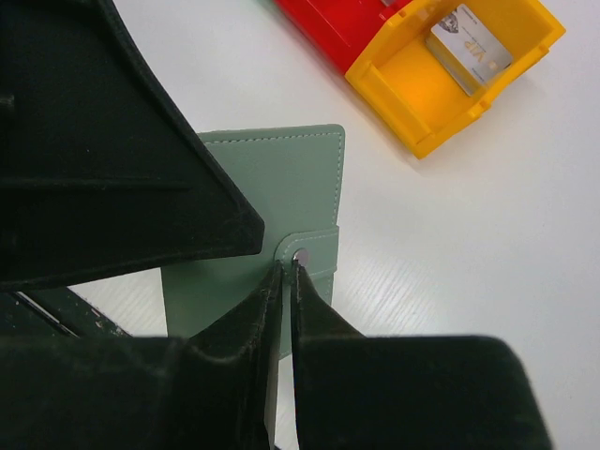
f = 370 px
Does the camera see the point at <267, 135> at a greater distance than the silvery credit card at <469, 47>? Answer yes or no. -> No
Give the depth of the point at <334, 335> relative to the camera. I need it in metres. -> 0.082
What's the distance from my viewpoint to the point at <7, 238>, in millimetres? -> 79
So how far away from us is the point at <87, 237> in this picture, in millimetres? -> 93
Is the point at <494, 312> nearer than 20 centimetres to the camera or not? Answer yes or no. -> No
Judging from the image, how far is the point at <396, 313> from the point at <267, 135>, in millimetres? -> 297
